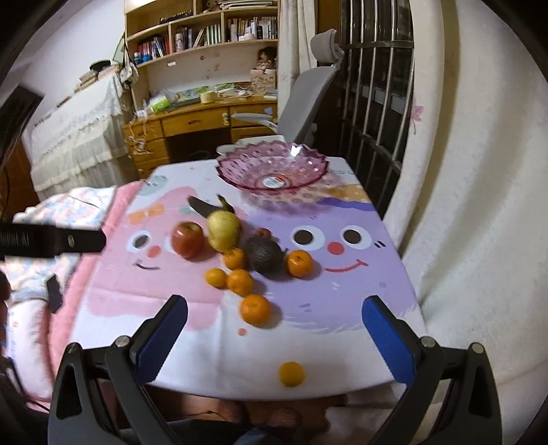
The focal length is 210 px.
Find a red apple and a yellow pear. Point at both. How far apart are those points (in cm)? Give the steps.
Red apple: at (187, 239), depth ~ 34.6 cm
Yellow pear: at (223, 229), depth ~ 34.1 cm
Offset across the image ~ 7.1 cm
Depth offset = 34.6 - 34.1 = 0.5 cm
Total distance = sqrt(offset across the image**2 + depth offset**2) = sqrt(7.1**2 + 0.5**2) = 7.1 cm
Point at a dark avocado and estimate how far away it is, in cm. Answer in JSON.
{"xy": [264, 255], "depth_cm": 32.1}
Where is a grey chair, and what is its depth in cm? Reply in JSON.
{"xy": [308, 102], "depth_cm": 66.5}
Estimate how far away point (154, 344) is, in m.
0.07
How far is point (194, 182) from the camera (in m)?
0.57
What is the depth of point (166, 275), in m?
0.35
